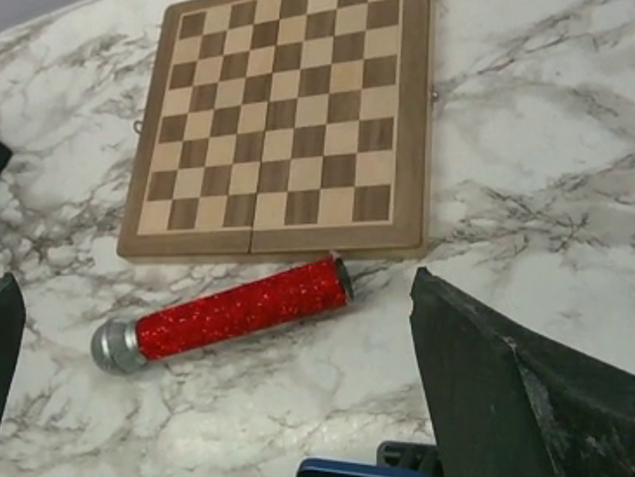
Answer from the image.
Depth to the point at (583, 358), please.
Roughly 0.100 m.
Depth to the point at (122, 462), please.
Roughly 0.581 m.
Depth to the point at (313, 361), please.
Roughly 0.552 m.
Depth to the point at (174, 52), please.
Roughly 0.692 m.
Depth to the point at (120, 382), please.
Roughly 0.609 m.
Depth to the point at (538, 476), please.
Roughly 0.090 m.
